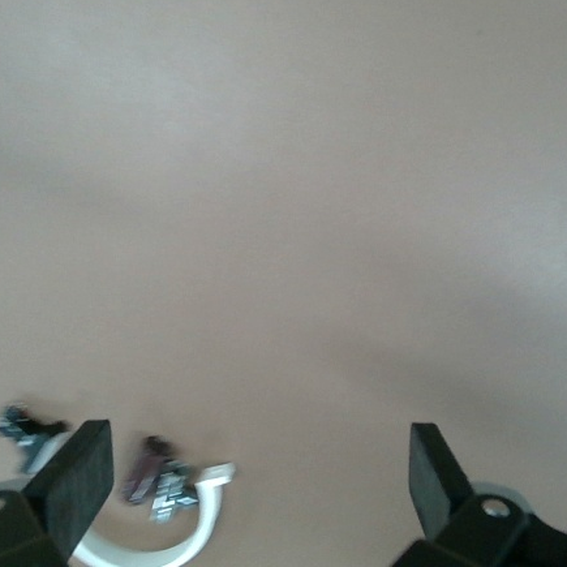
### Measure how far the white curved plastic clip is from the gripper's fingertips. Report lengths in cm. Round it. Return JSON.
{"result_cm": 35}

